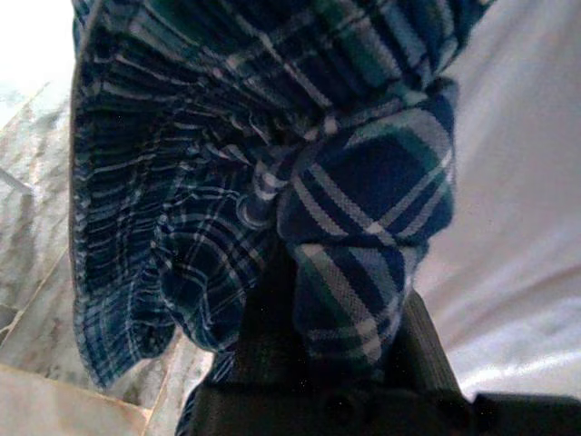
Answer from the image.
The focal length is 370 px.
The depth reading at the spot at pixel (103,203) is 10.7 cm.
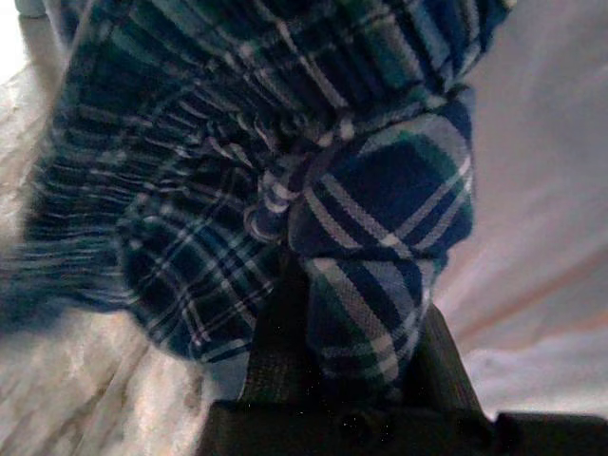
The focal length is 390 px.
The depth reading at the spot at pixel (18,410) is 57.6 cm.
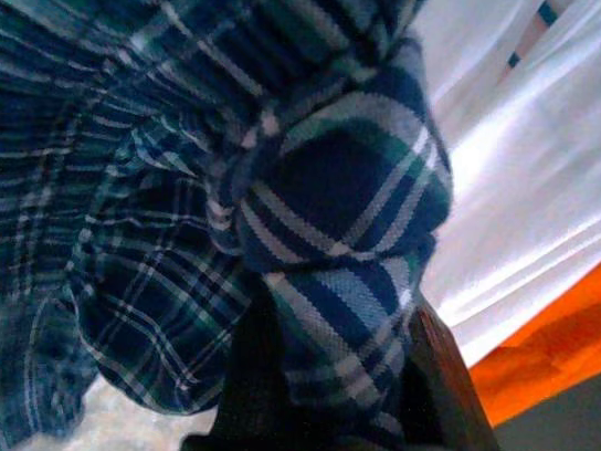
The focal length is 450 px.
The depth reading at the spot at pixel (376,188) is 5.6 cm.
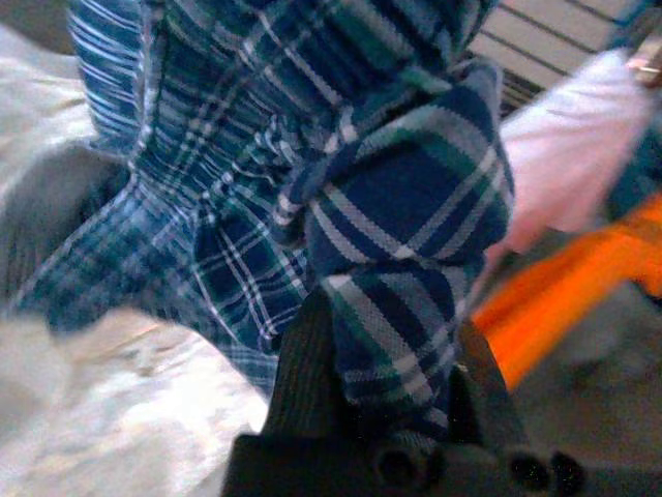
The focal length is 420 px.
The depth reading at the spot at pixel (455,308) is 6.2 cm.
